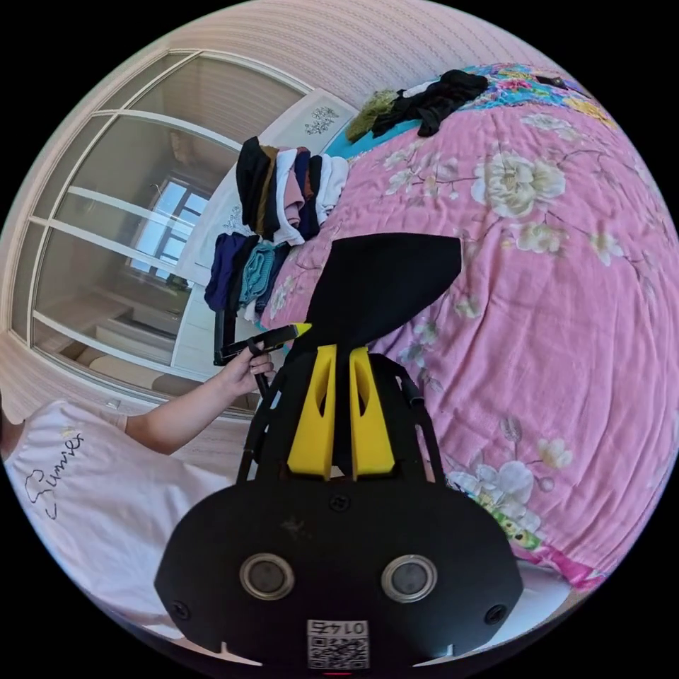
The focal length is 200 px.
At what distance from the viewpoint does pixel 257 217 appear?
60.0 cm

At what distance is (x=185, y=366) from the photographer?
1315 mm

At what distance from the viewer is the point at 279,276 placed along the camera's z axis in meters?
0.743

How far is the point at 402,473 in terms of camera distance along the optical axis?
0.181 feet

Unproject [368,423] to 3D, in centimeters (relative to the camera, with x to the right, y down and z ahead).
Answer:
(1.2, 2.9, 7.3)

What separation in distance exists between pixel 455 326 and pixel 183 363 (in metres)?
1.771

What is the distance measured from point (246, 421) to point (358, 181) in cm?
196.6

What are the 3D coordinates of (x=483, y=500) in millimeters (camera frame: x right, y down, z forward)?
(162, 171, 145)

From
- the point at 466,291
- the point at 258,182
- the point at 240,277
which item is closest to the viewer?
the point at 466,291

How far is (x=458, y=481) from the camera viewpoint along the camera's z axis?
17.6 centimetres

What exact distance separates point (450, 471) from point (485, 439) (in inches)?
2.36

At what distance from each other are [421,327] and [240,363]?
0.297m

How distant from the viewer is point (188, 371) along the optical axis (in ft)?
4.346

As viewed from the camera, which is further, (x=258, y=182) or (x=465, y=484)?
(x=258, y=182)

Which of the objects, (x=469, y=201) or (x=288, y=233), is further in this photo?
(x=288, y=233)

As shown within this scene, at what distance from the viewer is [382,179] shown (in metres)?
0.441

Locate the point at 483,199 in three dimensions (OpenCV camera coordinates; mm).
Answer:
(245, -250, 224)

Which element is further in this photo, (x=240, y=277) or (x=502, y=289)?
(x=240, y=277)

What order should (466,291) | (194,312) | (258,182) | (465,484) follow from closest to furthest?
(465,484) → (466,291) → (258,182) → (194,312)

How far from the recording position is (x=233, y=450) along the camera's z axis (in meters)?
1.287

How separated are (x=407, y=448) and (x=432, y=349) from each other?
205 mm

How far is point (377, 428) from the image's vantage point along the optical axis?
0.070m

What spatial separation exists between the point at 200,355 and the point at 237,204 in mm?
1151
